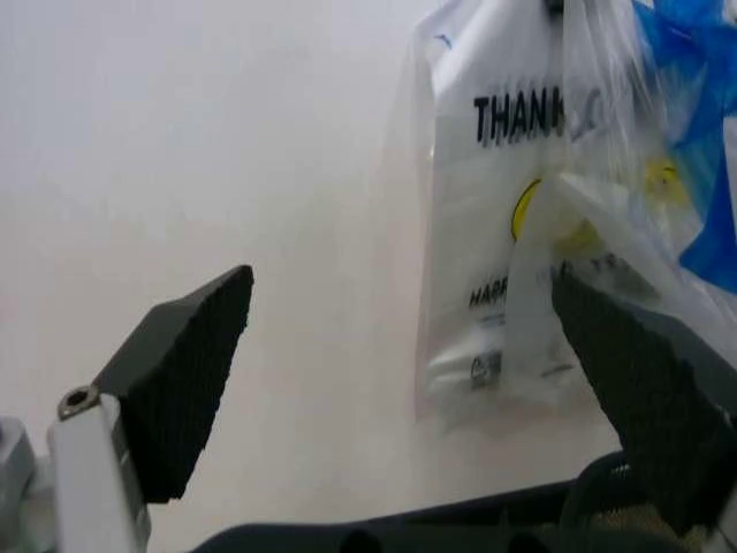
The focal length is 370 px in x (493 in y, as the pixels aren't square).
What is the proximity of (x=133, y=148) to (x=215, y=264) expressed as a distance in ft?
0.372

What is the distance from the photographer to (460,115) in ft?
1.076

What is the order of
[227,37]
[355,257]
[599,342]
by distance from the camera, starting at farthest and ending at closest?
[355,257]
[227,37]
[599,342]

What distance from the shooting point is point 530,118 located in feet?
1.228

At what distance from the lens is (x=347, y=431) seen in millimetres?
478

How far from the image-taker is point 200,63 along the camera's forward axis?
13.84 inches

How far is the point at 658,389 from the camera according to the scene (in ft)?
0.275

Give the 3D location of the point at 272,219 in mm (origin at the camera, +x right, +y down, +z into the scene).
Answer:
(-99, -47, 397)

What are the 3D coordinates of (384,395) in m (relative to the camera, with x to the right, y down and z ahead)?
(0.023, 0.110, 0.472)

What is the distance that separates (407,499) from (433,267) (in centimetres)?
28.4

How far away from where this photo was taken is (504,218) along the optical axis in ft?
1.284

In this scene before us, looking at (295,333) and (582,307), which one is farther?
(295,333)

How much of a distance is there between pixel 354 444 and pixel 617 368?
1.384 feet

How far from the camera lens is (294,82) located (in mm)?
367

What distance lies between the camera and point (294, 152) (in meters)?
0.383

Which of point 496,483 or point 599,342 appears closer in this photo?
point 599,342

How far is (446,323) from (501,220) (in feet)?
0.322

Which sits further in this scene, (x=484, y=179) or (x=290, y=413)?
(x=290, y=413)

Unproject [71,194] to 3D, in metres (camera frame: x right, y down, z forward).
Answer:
(-0.288, -0.062, 0.365)

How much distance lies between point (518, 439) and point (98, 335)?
528 millimetres

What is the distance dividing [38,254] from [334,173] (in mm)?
305

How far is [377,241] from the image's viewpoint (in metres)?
0.419

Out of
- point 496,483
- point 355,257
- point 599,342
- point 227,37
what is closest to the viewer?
point 599,342
